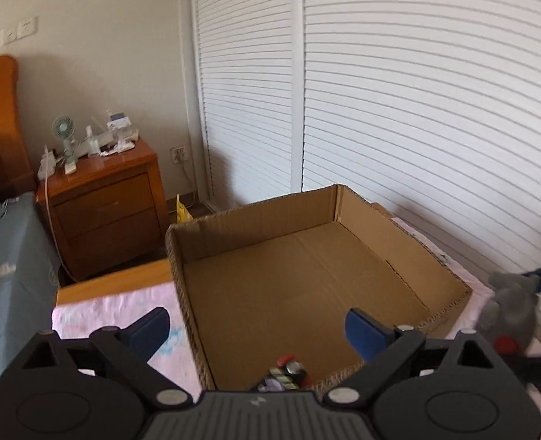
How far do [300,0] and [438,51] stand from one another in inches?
14.78

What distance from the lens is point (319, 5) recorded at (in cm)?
53.9

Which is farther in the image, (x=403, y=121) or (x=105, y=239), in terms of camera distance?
(x=105, y=239)

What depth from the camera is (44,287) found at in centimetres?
62.1

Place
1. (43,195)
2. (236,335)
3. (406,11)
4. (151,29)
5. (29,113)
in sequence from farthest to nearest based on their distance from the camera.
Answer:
(151,29)
(29,113)
(43,195)
(406,11)
(236,335)

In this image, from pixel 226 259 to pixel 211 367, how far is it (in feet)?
0.521

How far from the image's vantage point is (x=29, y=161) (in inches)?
32.73

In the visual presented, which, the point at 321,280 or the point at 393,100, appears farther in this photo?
the point at 393,100

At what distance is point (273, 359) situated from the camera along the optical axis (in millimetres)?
250

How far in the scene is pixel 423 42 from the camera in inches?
15.54

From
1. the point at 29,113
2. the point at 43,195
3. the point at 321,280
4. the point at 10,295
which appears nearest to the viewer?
the point at 321,280

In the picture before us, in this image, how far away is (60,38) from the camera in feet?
2.661

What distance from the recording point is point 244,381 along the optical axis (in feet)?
0.750

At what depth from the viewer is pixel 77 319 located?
0.291 meters

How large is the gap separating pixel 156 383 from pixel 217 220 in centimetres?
30.3

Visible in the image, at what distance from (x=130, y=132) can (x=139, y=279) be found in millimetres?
956

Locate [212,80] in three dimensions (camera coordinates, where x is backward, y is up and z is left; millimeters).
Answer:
(-1155, 612, 246)

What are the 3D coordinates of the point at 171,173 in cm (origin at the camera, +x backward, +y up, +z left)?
(-144.9, 24.6, 51.3)

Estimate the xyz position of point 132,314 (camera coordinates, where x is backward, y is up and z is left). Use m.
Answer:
(-0.307, -0.111, 0.164)

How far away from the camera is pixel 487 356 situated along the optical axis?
0.063 m

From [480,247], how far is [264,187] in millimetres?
783

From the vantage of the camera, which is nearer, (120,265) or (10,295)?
(10,295)

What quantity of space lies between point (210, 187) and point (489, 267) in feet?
4.538
